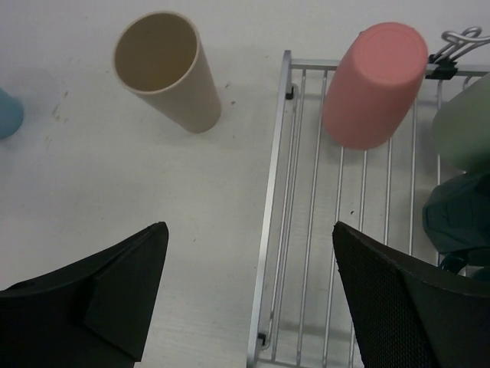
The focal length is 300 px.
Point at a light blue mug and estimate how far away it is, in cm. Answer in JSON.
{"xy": [11, 106], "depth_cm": 42.6}
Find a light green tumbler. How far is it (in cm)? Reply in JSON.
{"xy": [462, 122], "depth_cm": 25.2}
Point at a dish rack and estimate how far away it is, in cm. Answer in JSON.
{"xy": [324, 183], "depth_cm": 35.4}
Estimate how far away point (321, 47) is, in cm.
39.0
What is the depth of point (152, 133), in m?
0.405
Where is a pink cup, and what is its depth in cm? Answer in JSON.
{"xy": [378, 77], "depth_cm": 21.1}
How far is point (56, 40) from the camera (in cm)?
46.7
